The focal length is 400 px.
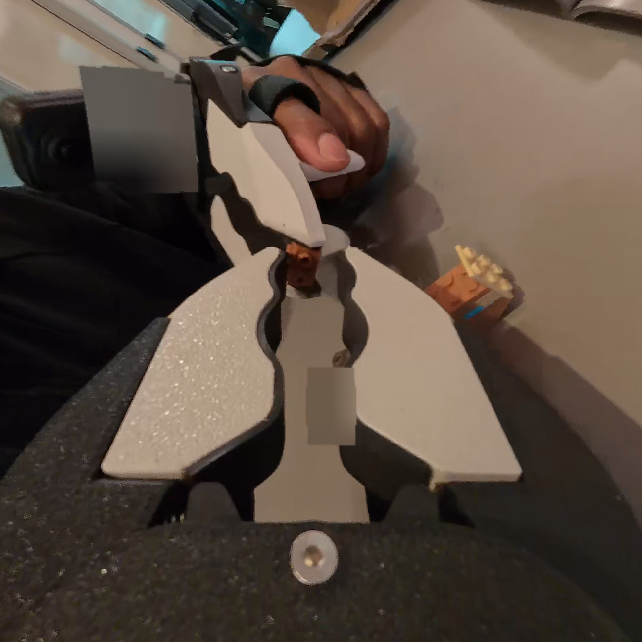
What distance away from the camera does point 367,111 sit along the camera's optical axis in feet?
0.699

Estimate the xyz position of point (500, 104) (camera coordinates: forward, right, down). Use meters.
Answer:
(0.191, 0.089, -0.110)

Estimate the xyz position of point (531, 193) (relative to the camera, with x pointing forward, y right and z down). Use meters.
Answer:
(0.163, 0.088, -0.054)

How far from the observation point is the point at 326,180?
8.04 inches

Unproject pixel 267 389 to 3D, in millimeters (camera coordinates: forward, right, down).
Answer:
(78, -11, 12)

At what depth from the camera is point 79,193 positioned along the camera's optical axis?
363 millimetres

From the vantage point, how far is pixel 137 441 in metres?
0.069

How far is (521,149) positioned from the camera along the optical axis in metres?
0.173

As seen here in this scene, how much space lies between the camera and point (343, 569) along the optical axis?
0.171ft

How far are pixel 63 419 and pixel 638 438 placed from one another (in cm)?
14.0

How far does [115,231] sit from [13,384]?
14.8cm

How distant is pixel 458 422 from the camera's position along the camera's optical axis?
2.93 inches

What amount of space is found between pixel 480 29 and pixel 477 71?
1.31 inches

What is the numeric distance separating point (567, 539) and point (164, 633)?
53 millimetres

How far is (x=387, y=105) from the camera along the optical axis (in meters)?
0.279

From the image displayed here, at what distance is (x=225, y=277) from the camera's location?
0.354 ft
